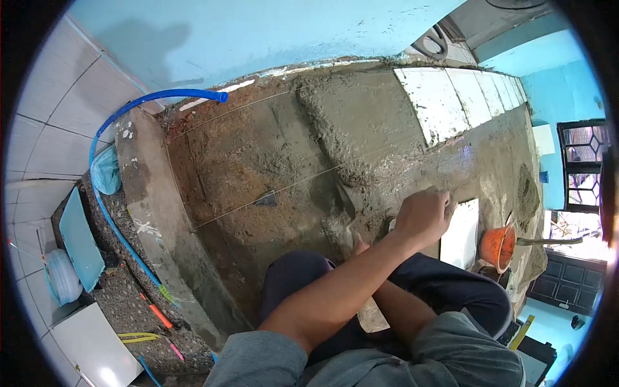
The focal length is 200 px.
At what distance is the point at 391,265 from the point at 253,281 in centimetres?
46.7

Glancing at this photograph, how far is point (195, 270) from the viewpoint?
42.8 centimetres

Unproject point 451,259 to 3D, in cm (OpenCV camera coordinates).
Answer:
(67.0, 30.6, 73.6)

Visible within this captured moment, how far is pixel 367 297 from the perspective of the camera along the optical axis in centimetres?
26.7

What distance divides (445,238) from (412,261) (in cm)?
32.1

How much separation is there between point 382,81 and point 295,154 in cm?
43.0

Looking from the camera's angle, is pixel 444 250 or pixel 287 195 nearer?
pixel 287 195

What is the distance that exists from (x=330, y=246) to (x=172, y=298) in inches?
19.84

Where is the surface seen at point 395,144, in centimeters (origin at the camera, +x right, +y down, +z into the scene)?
(29.1, -17.6, 63.1)

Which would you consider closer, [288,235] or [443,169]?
[288,235]

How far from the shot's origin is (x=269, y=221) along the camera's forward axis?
59.8 centimetres

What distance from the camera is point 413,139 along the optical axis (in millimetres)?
648

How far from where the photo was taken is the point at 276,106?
59.5 cm

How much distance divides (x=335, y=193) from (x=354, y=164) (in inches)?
4.41

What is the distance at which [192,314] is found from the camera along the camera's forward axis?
0.355 m

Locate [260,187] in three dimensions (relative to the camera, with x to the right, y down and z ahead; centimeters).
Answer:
(-15.2, -2.5, 59.0)

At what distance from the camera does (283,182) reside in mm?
605

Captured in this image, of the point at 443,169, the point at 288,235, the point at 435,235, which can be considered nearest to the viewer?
the point at 435,235

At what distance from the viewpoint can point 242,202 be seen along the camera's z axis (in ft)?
1.906

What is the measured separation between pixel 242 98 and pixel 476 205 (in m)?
1.163

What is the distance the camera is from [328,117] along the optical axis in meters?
0.580

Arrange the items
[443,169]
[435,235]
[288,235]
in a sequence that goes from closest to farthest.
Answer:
[435,235] → [288,235] → [443,169]

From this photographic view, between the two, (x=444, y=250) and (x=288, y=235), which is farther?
(x=444, y=250)
